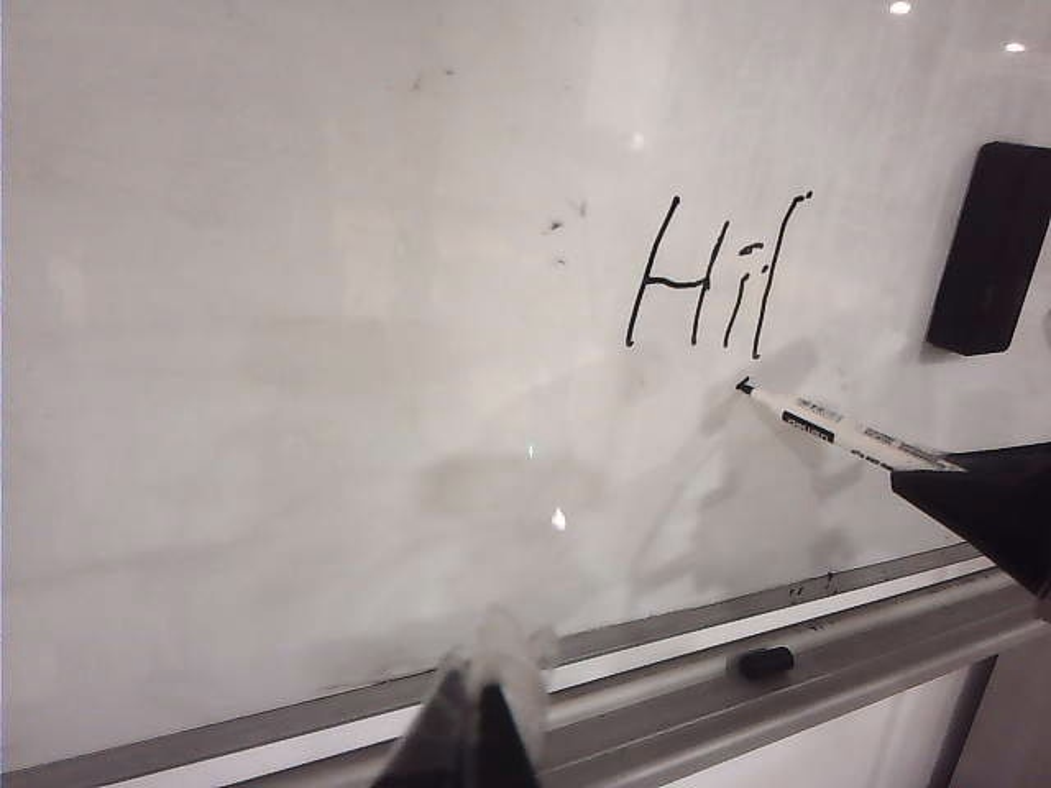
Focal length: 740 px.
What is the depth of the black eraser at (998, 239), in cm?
43.1
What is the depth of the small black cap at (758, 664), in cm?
48.1
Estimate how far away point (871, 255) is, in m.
0.43
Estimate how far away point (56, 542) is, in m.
0.27
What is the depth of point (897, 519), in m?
0.55
